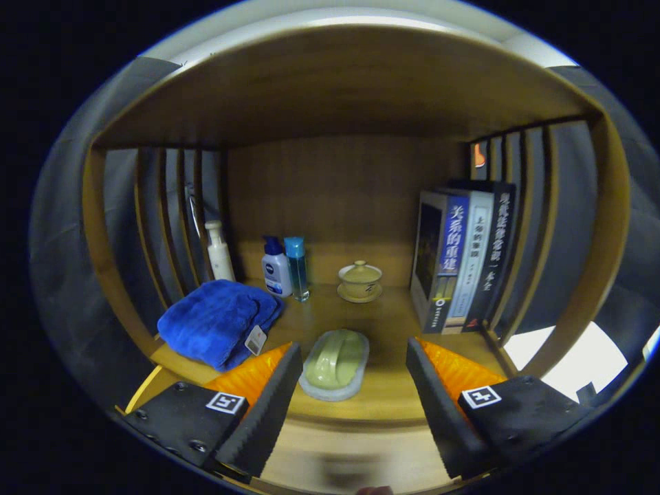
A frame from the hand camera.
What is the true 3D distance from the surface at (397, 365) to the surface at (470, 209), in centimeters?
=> Estimated: 26.6 cm.
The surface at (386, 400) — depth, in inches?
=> Maybe 8.1 in.
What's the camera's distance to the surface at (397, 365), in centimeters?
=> The camera is 26.5 cm from the surface at (397, 365).
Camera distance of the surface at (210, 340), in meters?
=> I'd estimate 0.252 m.
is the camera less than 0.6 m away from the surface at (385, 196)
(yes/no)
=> yes
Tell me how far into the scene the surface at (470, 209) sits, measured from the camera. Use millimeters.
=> The camera is 249 mm from the surface at (470, 209).
